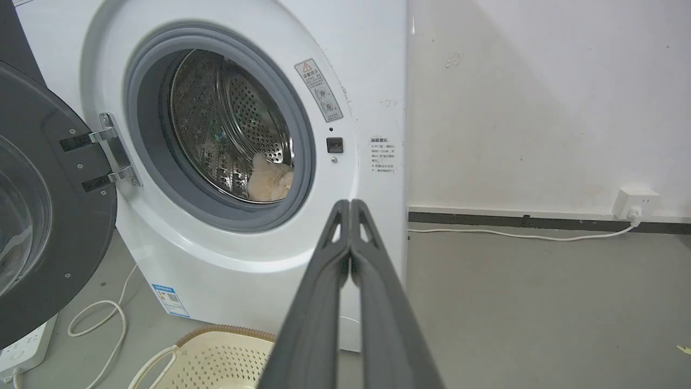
Tell me if the spot at pixel column 306, row 206 is nearer to the camera than 0.2 m.
No

Compute the depth of the spot at pixel column 514, row 313 in camera coordinates. I need it in meters.
Approx. 0.63 m

Along the viewing direction, how far away is the spot at pixel column 524, row 137? I need it in meters.
Approx. 0.77 m

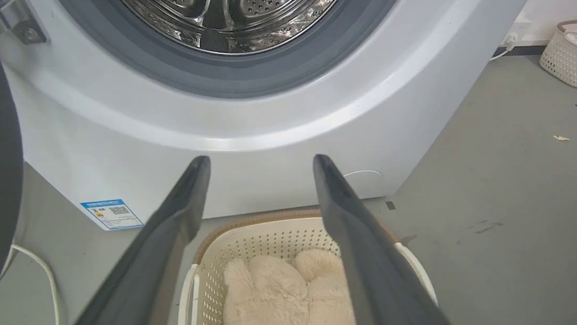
Tell me if the spot at pixel column 506, row 9 is nearer to the camera than 0.6 m.
Yes

Compute the depth of the spot at pixel column 65, row 117 in camera coordinates. I need it in meters.
Approx. 0.27 m

Along the viewing direction, how far away is the spot at pixel column 161, row 70? I need it in meters.
Approx. 0.27 m

